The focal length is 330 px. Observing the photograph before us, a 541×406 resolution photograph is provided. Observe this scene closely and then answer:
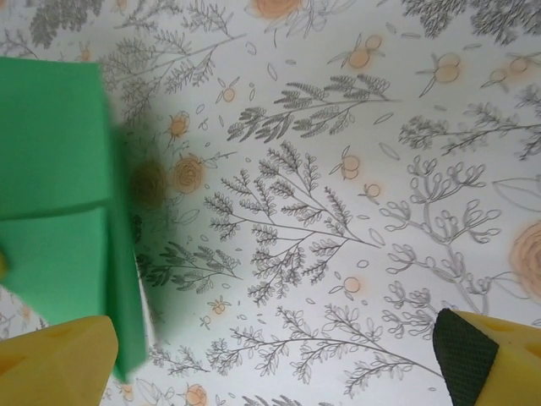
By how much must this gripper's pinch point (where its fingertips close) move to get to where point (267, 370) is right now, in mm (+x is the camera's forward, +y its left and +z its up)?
(118, 5, -73)

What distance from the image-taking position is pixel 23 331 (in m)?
0.338

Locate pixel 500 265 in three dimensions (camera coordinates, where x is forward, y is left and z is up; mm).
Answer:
(157, -110, -30)

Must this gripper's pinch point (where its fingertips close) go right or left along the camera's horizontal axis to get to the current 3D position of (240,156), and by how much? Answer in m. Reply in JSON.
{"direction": "left", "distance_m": 0.023}

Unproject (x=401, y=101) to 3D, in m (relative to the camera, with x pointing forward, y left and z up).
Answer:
(0.178, -0.070, 0.055)

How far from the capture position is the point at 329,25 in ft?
0.647

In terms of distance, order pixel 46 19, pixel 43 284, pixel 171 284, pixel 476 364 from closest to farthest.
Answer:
1. pixel 476 364
2. pixel 43 284
3. pixel 171 284
4. pixel 46 19

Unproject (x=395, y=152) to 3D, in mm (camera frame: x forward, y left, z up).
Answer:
(179, -67, 27)

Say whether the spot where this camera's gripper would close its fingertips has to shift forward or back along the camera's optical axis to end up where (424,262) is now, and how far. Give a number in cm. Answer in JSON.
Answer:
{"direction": "forward", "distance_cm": 7.9}

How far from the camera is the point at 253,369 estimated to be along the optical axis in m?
0.217

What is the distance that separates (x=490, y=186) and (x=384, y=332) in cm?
9.4

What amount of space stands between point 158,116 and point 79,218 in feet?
0.365

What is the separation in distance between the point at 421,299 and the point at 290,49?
16.6 cm

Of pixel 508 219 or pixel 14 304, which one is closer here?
pixel 508 219

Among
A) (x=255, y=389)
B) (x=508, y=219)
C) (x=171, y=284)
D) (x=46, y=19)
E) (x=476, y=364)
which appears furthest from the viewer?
(x=46, y=19)

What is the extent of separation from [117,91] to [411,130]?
0.238m

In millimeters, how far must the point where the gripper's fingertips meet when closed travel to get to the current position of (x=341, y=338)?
113

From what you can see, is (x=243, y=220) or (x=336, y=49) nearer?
(x=336, y=49)

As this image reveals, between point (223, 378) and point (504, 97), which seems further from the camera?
point (223, 378)

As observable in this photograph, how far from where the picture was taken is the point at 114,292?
0.619ft

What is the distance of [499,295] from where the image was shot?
6.18 inches

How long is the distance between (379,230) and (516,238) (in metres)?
0.063

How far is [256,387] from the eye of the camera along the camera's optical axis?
21.5 centimetres

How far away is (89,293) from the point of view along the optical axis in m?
0.183

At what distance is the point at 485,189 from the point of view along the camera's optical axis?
16.0 centimetres

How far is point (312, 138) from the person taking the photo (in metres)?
0.201

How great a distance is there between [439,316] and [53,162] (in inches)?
8.03
